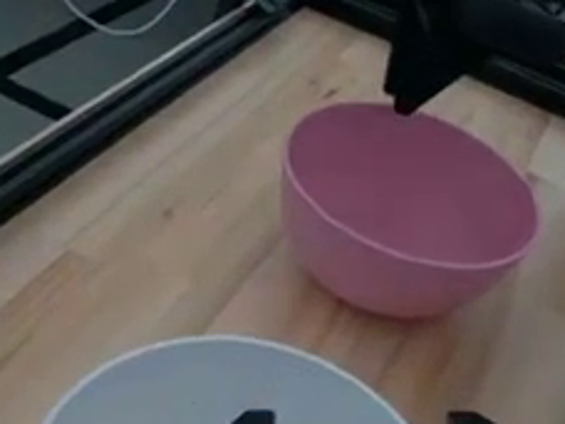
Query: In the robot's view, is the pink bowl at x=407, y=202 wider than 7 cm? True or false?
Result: true
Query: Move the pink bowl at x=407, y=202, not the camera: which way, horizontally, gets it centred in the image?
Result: left
